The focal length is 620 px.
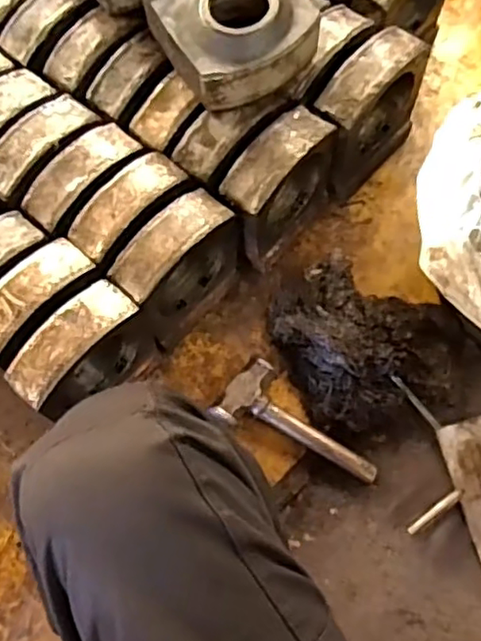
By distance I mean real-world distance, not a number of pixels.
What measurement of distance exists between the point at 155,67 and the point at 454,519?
70.2 centimetres

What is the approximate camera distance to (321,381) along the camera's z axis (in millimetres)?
830

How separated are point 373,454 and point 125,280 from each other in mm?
401

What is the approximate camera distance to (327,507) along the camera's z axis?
0.796 meters

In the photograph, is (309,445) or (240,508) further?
(309,445)

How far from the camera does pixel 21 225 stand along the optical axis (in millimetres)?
763

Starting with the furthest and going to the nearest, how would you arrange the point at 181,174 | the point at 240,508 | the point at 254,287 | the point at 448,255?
1. the point at 254,287
2. the point at 181,174
3. the point at 448,255
4. the point at 240,508

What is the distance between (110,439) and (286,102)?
617mm

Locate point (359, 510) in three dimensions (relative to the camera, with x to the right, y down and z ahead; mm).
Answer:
(153, 246, 795)

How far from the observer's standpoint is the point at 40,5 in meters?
0.863

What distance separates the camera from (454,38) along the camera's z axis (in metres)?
1.084

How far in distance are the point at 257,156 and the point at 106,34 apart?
0.925 feet

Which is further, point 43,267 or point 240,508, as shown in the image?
point 43,267

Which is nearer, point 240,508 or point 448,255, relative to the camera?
point 240,508

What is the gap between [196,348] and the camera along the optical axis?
2.880 feet

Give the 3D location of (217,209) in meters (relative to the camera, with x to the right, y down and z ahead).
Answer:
(-0.028, -0.135, 0.756)

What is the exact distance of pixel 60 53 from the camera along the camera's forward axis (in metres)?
0.841

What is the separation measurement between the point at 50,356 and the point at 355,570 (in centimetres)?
46.1

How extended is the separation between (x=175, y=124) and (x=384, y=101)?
31.4cm

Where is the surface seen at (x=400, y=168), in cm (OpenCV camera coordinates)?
(24.9, -23.6, 98.3)

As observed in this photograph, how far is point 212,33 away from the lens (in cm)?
74.1

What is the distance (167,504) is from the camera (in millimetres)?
310

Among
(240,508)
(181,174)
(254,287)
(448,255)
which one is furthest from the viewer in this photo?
(254,287)
